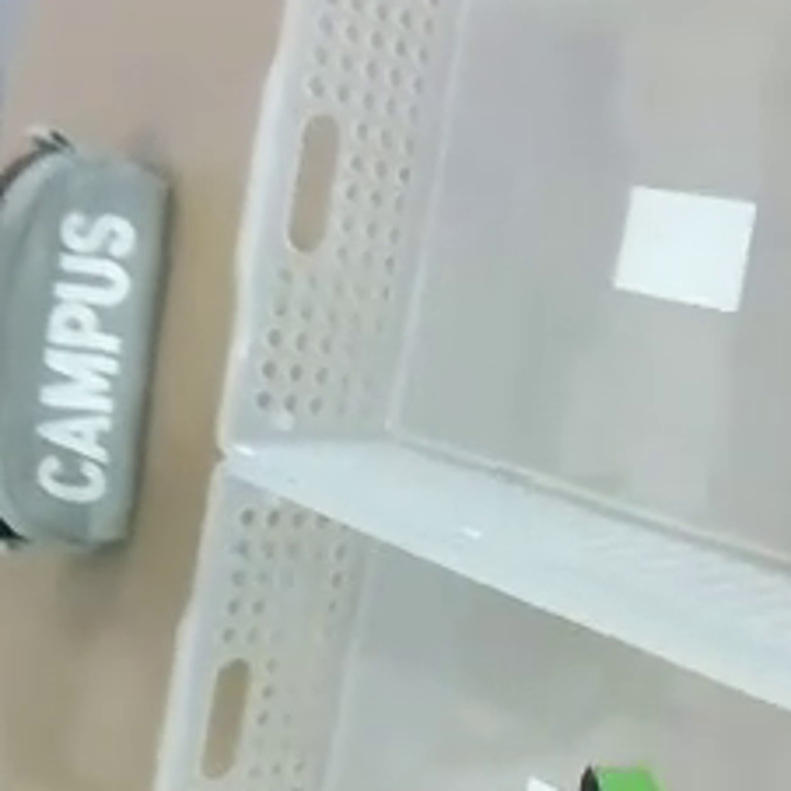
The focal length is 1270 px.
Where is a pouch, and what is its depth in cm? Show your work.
Location: (61, 351)
Edges: (28, 541), (74, 144)
Apparent span = √((74 - 28)² + (541 - 144)²) = 400 px
Real span ≈ 20.4 cm
Distance = focal length × real span / apparent span = 1270 × 20.4 / 400 = 64.8 cm
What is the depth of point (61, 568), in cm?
73.0
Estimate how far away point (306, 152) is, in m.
0.485
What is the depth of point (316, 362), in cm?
48.4
